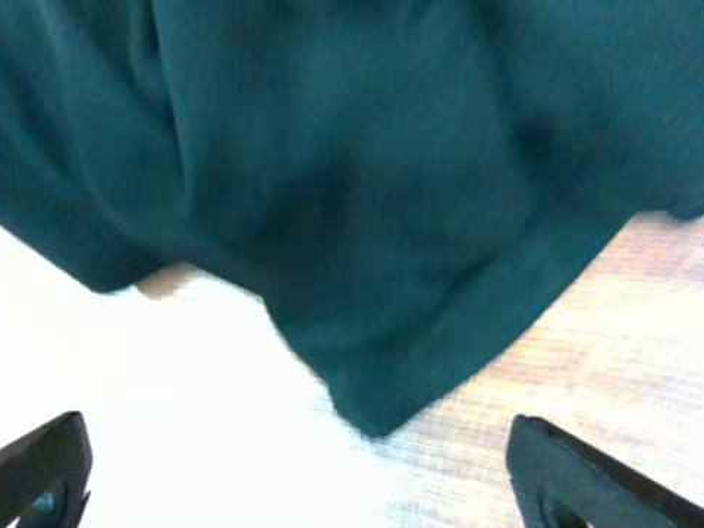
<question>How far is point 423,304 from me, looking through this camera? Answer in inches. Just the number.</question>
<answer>6.4</answer>
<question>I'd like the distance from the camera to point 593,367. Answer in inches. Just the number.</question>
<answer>6.0</answer>
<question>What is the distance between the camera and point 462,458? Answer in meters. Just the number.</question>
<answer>0.165</answer>
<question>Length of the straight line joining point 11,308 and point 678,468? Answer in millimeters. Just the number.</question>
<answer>312</answer>
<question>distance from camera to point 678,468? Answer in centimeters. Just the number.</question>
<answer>14.4</answer>
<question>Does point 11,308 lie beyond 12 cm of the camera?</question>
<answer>yes</answer>
